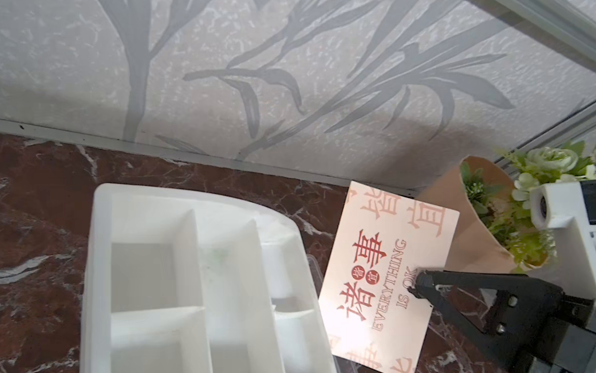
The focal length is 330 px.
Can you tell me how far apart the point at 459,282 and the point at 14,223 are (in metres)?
0.48

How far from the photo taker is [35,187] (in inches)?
15.13

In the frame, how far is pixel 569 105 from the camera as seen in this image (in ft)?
2.50

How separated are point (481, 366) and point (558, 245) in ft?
1.67

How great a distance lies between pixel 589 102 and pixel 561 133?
0.208ft

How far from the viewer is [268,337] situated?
212 mm

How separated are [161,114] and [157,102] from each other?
2.3 cm

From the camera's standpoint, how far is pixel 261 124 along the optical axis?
580 mm

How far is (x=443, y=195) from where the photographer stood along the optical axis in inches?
24.63

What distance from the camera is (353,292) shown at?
0.31 meters

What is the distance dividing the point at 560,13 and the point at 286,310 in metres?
0.51

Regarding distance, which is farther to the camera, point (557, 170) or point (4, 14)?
point (557, 170)

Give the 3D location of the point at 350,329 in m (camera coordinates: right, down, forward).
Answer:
(0.044, 0.121, 0.304)

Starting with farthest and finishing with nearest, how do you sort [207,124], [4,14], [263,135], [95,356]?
[263,135]
[207,124]
[4,14]
[95,356]

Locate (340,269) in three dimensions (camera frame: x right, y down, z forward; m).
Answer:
(0.036, 0.071, 0.309)

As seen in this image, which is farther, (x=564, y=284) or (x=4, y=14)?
(x=4, y=14)

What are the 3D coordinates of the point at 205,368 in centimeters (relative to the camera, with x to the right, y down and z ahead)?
(-5.0, 9.2, 16.7)

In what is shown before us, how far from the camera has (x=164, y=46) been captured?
41.6cm

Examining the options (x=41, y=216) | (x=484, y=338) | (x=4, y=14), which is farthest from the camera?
(x=41, y=216)

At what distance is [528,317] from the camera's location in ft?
0.88

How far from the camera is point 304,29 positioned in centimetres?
46.1

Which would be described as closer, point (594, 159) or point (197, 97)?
point (197, 97)

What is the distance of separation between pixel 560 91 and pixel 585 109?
0.10 meters
